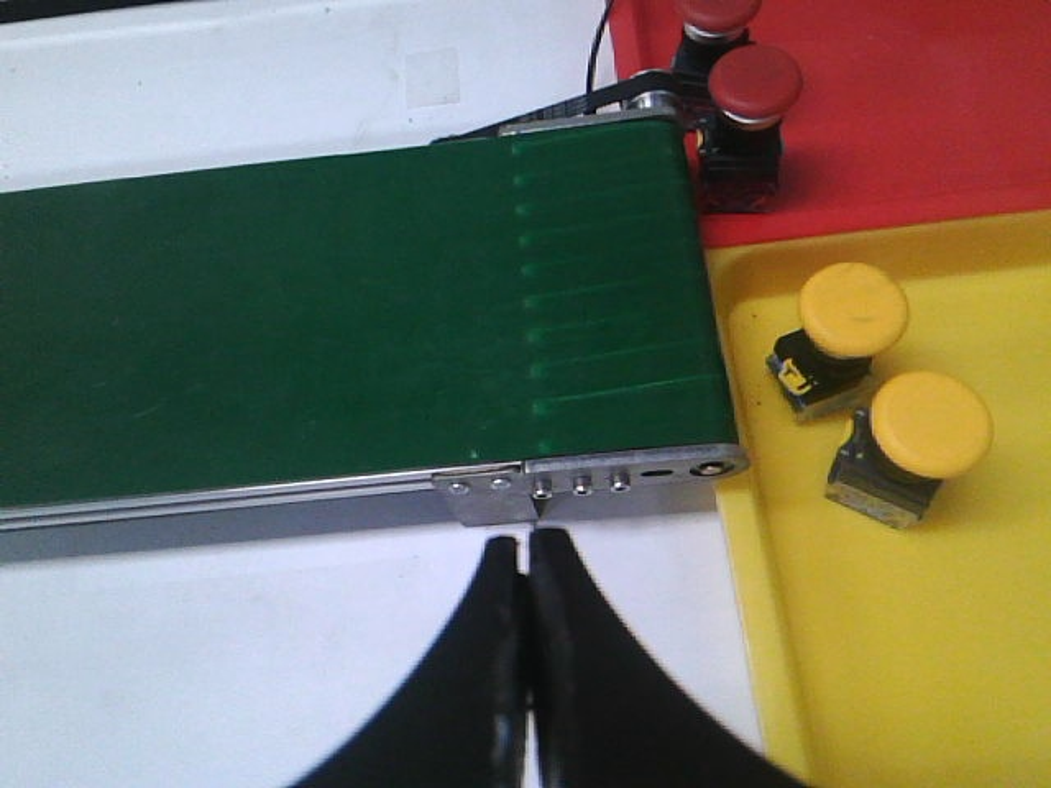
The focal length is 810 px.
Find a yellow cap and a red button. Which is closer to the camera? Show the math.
Yellow cap: pixel (931, 426), depth ≈ 27.0 cm
Red button: pixel (757, 81), depth ≈ 33.4 cm
Compare the depths: 27.0 < 33.4
Answer: yellow cap
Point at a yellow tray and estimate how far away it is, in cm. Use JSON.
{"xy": [899, 644], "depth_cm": 31.3}
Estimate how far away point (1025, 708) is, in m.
0.300
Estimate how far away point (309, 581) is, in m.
0.351
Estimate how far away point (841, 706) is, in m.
0.306
